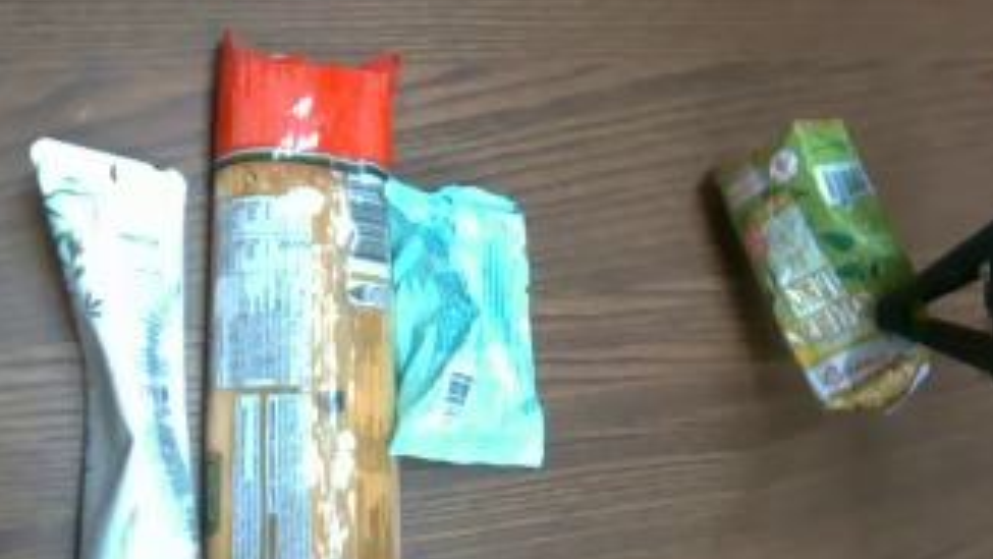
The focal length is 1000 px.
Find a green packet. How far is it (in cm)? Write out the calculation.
Pixel: (817, 236)
Edge pixels: (773, 144), (896, 403)
Apparent span = √((896 − 773)² + (403 − 144)²) = 287 px
True span ≈ 14.0 cm
Depth = focal length × true span ÷ apparent span = 1000 × 14.0 ÷ 287 = 48.8 cm
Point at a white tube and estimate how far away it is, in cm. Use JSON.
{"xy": [117, 203], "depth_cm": 39.9}
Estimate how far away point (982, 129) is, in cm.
59.6
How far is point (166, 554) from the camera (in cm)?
37.5
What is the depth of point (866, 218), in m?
0.468
